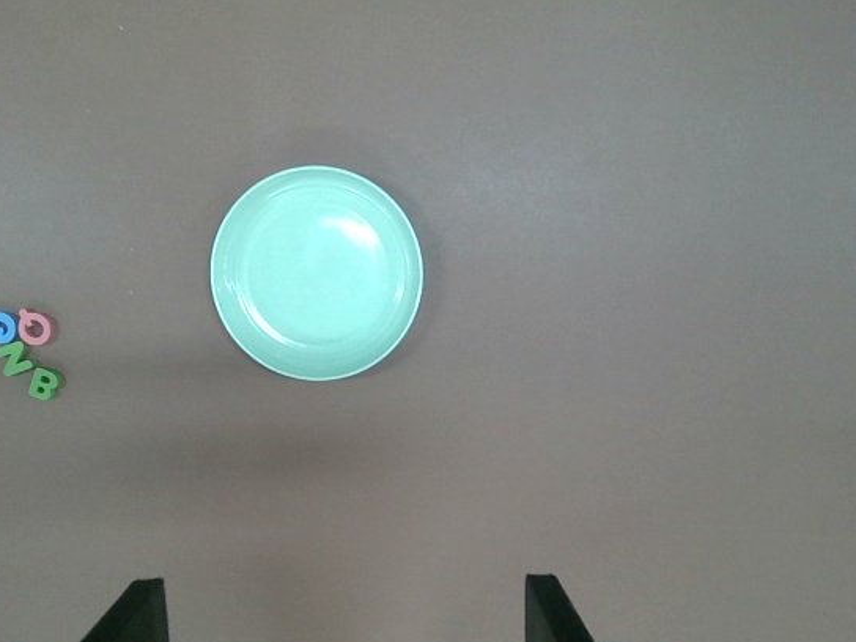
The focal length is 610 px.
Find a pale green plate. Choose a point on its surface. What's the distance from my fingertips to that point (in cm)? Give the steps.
Where the fingertips would meet: pixel (345, 587), depth ≈ 16.4 cm
Pale green plate: pixel (317, 273), depth ≈ 58.9 cm
Ahead = object depth - fingertip depth = 58.9 - 16.4 = 42.5 cm
Right of the fingertips ≈ -5.6 cm
Down from the fingertips ≈ -15.0 cm
Distance = √(ahead² + right² + down²) = √(42.5² + (-5.6)² + (-15.0)²) = 45.4 cm
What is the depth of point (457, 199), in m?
0.58
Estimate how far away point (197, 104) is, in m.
0.57
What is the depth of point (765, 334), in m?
0.59
